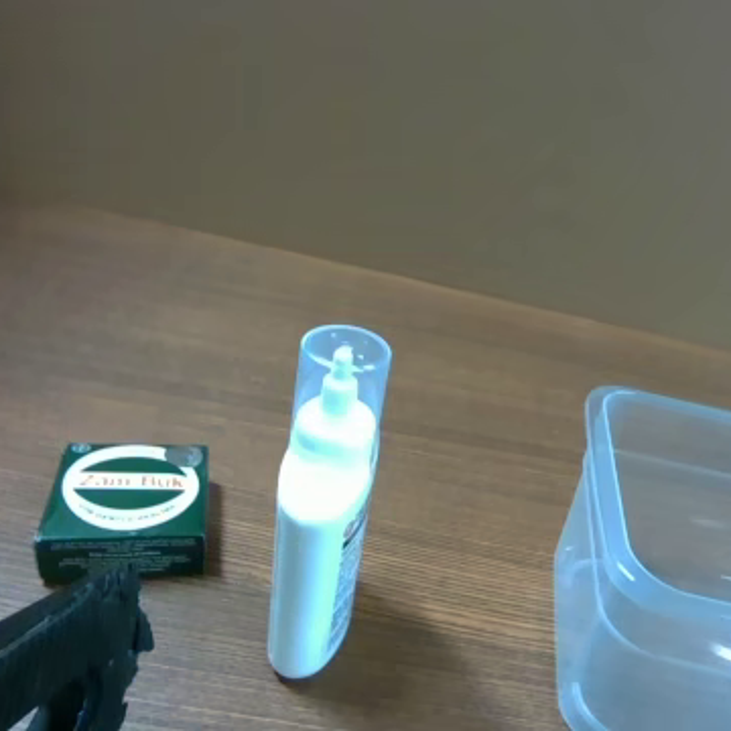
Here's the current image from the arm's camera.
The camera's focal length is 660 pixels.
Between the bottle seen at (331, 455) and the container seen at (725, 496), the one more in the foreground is the bottle.
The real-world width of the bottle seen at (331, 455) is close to 29 millimeters.
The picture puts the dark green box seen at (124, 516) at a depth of 276 millimeters.
